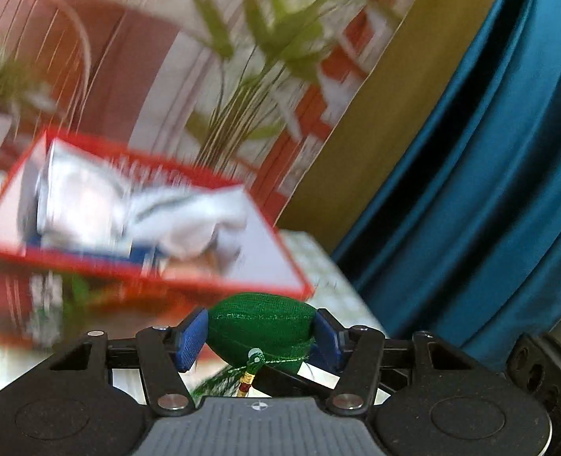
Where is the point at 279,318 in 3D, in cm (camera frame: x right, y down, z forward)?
(0.0, 4.1, 13.2)

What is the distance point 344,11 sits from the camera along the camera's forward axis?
1.529 feet

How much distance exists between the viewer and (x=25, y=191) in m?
0.200

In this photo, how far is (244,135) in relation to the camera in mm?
562

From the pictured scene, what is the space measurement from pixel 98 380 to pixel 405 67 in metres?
0.789

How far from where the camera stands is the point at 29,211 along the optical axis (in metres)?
0.214

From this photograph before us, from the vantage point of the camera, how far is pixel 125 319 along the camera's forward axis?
0.632 ft

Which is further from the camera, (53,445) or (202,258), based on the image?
(202,258)

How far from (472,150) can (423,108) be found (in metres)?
0.218

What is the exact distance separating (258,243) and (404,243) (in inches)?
18.93

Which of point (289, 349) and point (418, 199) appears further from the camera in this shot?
point (418, 199)

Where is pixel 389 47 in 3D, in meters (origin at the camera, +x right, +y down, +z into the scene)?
(0.257, -0.421, 0.562)

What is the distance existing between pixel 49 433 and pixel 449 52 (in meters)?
0.943

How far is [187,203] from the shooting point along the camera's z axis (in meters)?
0.312

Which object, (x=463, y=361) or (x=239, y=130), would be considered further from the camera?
(x=239, y=130)

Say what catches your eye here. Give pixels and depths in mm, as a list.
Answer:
- red box (136, 270): 175 mm
- teal curtain (483, 174): 506 mm
- green stuffed pouch (262, 332): 129 mm

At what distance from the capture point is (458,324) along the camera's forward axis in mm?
503

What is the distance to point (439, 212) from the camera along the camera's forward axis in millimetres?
590
